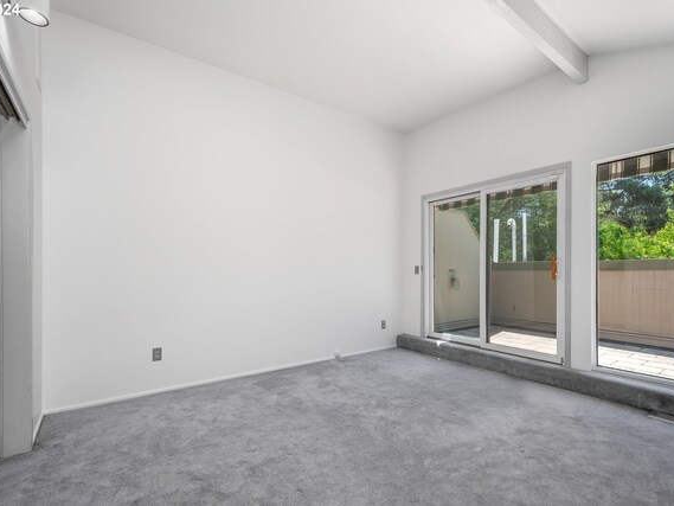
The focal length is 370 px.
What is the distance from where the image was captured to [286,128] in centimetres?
406

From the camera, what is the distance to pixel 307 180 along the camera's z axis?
4227 mm

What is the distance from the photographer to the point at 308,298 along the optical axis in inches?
165

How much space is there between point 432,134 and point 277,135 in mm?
2070

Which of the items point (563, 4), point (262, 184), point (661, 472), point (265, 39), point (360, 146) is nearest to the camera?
point (661, 472)

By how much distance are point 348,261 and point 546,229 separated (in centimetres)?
220

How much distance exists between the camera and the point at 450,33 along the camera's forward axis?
3.01m

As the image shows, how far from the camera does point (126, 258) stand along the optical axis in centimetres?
310

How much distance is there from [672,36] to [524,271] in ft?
7.36

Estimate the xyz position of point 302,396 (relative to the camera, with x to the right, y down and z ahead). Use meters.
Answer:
(-0.29, 1.22, 3.14)

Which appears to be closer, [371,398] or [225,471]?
[225,471]

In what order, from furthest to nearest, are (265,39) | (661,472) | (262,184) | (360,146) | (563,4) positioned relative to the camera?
1. (360,146)
2. (262,184)
3. (265,39)
4. (563,4)
5. (661,472)

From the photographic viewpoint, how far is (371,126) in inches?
192

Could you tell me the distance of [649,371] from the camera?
118 inches

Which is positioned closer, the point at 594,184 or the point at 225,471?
the point at 225,471

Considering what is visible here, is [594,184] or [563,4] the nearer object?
[563,4]

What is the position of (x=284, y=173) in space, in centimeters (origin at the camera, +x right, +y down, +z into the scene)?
(-57, -87, 404)

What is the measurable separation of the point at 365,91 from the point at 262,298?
2495 mm

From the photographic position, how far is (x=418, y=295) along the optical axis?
4.95 meters

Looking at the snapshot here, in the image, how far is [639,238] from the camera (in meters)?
3.09

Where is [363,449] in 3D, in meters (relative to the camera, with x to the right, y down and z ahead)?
(0.16, 1.19, 2.23)

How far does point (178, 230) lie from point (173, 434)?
1698mm

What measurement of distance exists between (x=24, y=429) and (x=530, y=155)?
4.59 m
